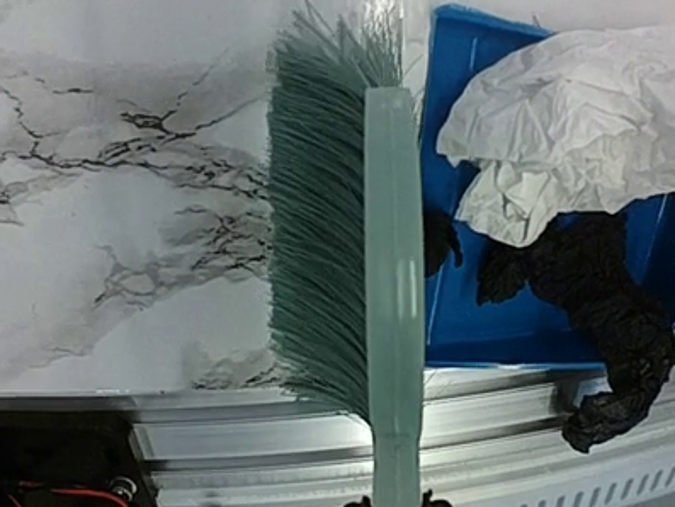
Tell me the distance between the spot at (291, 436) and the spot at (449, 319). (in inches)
Roughly 3.3 in.
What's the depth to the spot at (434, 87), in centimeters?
I'd say 17.5 cm.
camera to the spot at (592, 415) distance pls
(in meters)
It's about 0.214 m away.
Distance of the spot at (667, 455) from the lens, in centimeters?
Its depth is about 27.0 cm.
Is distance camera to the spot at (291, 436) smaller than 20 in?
yep
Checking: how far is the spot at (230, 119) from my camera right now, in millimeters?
Somewhere near 177 mm.
